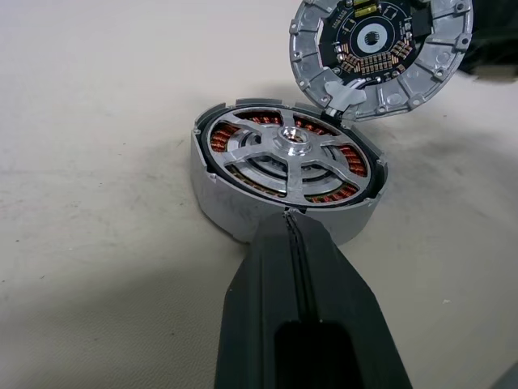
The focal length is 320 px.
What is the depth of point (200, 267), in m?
0.118
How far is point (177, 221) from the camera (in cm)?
13.4
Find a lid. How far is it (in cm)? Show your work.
Pixel: (369, 58)
Opposite edges: (290, 60), (461, 60)
Size in pixels = 461 - 290 = 171 px
True size ≈ 7.6 cm
Depth = focal length · true size / size in pixels = 320 · 7.6 / 171 = 14.2 cm
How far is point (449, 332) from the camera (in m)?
0.114
